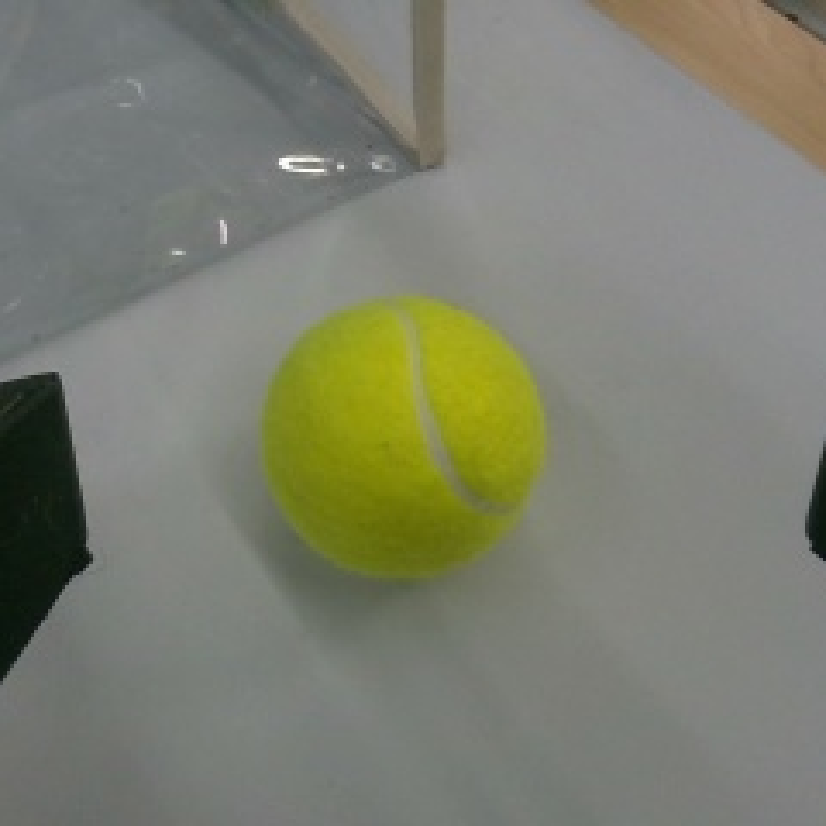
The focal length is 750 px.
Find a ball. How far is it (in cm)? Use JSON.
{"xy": [404, 435], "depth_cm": 15.1}
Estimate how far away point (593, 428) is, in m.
0.222
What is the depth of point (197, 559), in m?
0.198
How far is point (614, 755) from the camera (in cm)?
18.0
